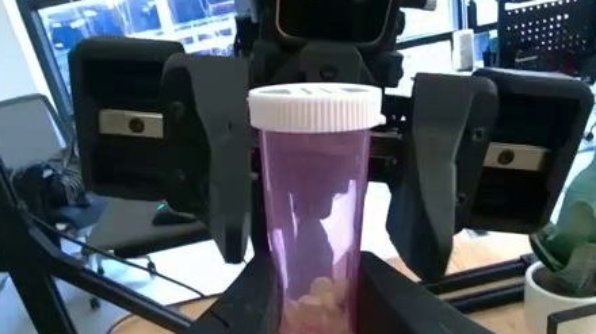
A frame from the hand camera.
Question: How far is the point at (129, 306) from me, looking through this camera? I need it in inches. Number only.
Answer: 21.5

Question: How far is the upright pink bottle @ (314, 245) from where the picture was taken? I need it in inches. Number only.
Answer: 3.6

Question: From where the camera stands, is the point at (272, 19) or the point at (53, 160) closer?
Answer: point at (272, 19)

